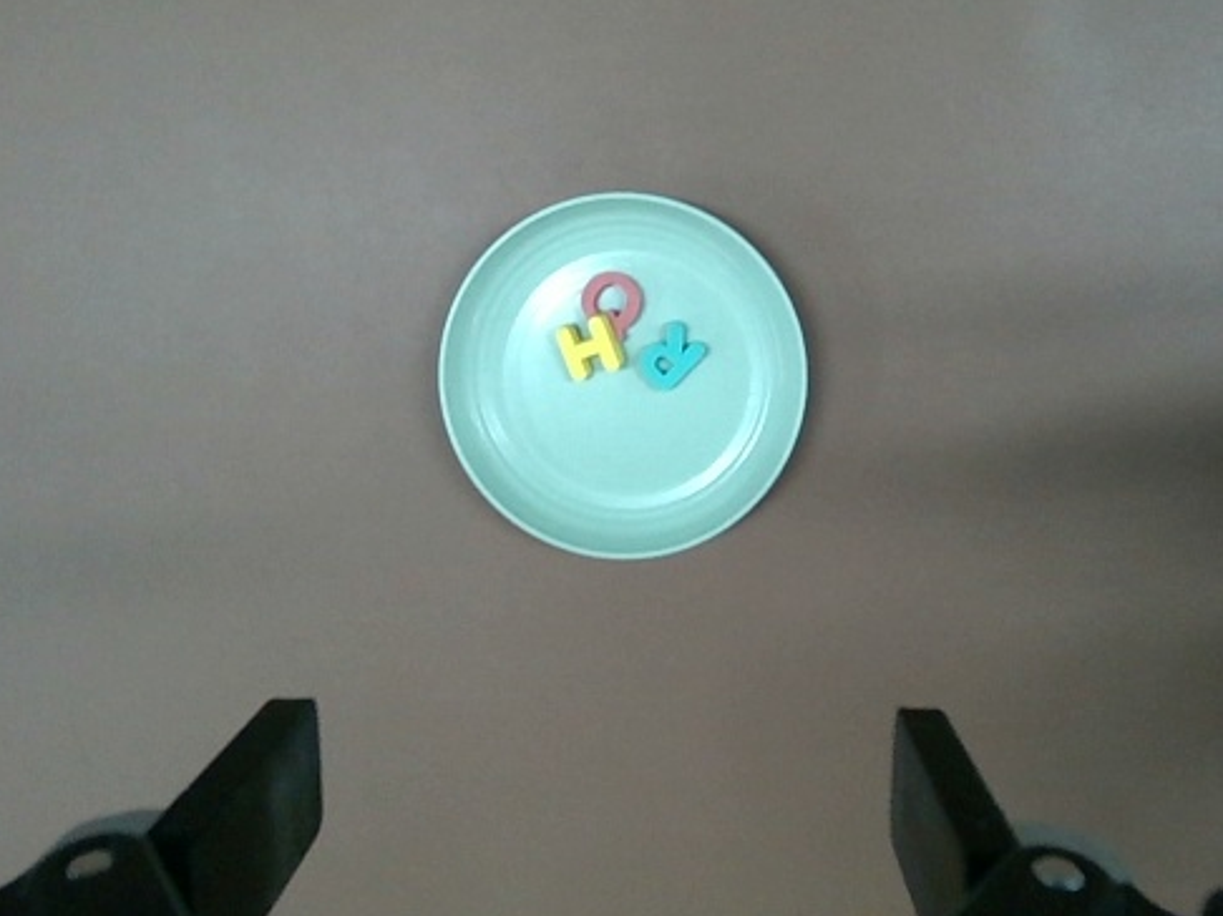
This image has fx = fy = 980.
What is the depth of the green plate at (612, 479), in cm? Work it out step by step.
Real span ≈ 20.0 cm
Opposite edges: (491, 245), (753, 506)
Span in the image = √((753 - 491)² + (506 - 245)²) = 370 px
Distance = focal length × real span / span in the image = 980 × 20.0 / 370 = 53.0 cm
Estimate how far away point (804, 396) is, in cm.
52.4
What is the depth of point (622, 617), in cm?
57.2
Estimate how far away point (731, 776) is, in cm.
58.3
